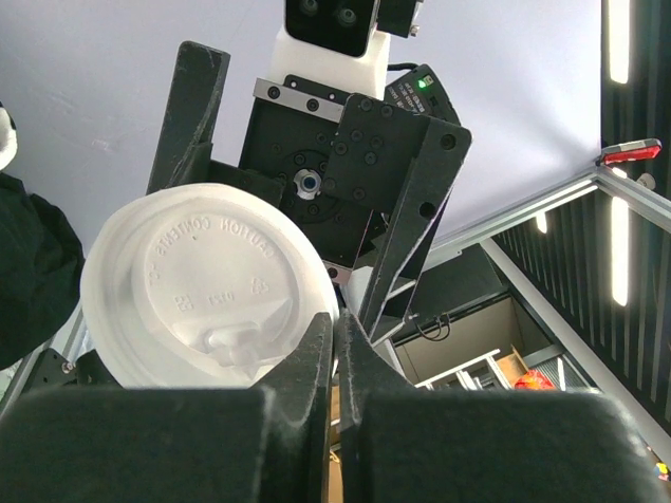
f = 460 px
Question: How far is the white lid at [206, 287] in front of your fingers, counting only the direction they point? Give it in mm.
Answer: Looks like 10 mm.

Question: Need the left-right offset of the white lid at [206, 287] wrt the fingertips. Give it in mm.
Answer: Probably 45 mm to the left.

